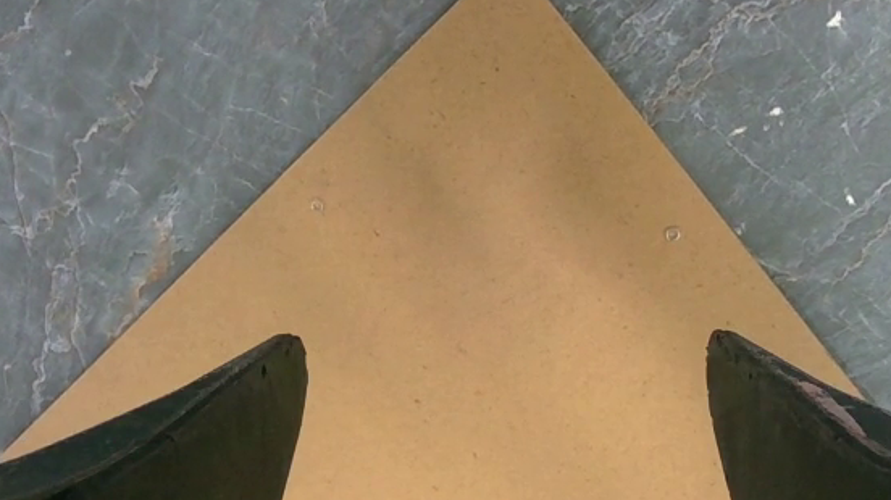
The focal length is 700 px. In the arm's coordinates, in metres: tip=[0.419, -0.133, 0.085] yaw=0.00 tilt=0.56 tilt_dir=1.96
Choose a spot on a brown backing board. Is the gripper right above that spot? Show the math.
Brown backing board: at (497, 260)
Spot straight below the gripper: (555, 240)
Gap right in the image ≈ -0.017 m
Gap up in the image ≈ -0.007 m
Image right, in the arm's axes = (cos(yaw), sin(yaw)) = (cos(0.00), sin(0.00)) = (1.000, 0.000)
Image up, in the arm's axes = (-sin(yaw), cos(yaw)) = (0.000, 1.000)
Move = gap right × image right + gap up × image up = -0.017 × (1.000, 0.000) + (-0.007) × (0.000, 1.000) = (-0.017, -0.007) m
New position = tip + move = (0.419, -0.133) + (-0.017, -0.007) = (0.402, -0.140) m
Distance to move = √((-0.017)² + (-0.007)²) = 0.018 m
Lined up (within 0.02 m)? 0.018 < 0.02, so yes
